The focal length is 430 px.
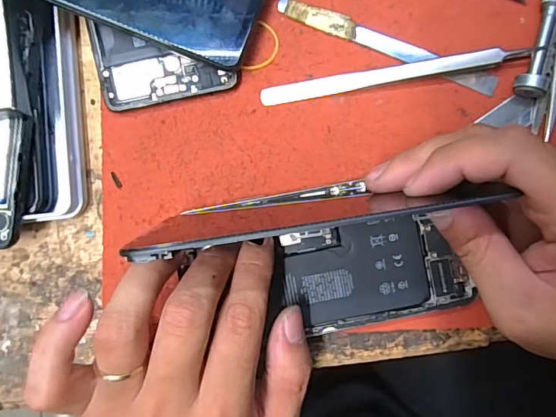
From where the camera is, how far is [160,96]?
0.235 meters

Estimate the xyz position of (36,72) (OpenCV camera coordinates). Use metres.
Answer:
(-0.125, -0.073, 0.235)

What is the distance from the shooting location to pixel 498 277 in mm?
178

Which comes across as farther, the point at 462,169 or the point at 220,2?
the point at 220,2

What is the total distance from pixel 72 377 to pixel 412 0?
247 millimetres

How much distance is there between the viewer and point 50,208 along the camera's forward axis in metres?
0.250

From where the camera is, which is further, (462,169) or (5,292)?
(5,292)

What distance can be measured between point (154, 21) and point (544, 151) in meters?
0.185

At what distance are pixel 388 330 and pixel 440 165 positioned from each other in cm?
11.5

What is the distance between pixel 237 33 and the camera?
222 mm

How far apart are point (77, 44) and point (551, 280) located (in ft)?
0.871

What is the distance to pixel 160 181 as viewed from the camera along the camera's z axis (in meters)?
0.244

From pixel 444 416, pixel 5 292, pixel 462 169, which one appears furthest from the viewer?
pixel 444 416

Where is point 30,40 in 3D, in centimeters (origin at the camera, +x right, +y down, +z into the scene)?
(-12.7, -8.8, 23.1)

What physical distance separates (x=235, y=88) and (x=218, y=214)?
7.1cm

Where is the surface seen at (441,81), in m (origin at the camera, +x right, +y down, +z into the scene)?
(0.093, -0.072, 0.230)

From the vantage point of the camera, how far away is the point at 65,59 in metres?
0.239

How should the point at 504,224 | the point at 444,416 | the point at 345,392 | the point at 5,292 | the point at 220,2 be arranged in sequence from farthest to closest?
1. the point at 345,392
2. the point at 444,416
3. the point at 5,292
4. the point at 220,2
5. the point at 504,224

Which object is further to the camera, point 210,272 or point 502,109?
point 502,109

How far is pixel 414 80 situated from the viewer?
231 millimetres

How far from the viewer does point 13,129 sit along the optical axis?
0.232 m

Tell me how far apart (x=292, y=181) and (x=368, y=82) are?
7.0 centimetres

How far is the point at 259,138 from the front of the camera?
240 millimetres
